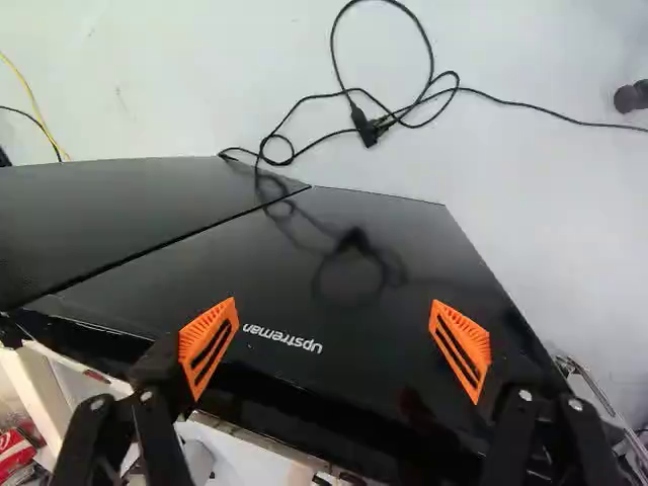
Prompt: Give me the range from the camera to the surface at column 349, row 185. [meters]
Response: Approximately 0.885 meters.

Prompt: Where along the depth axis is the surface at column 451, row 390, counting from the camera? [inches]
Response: Approximately 6.5 inches.

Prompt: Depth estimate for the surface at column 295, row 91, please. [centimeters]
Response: Approximately 81.6 centimeters.

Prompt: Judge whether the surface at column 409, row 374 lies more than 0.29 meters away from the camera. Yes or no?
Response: No.

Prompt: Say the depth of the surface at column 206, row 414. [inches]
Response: Approximately 6.4 inches.

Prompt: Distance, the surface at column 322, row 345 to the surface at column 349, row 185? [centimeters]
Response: Approximately 76.7 centimeters.

